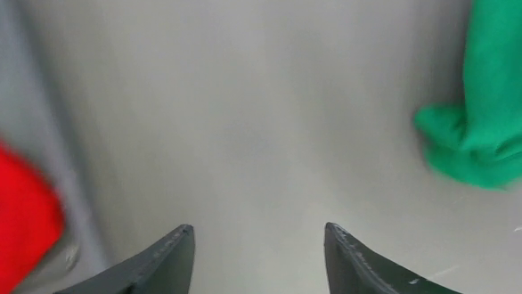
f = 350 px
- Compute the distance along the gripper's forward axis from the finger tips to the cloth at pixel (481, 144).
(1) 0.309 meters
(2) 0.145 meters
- (2)
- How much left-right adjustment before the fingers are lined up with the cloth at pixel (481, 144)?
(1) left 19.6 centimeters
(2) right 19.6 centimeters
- (2)
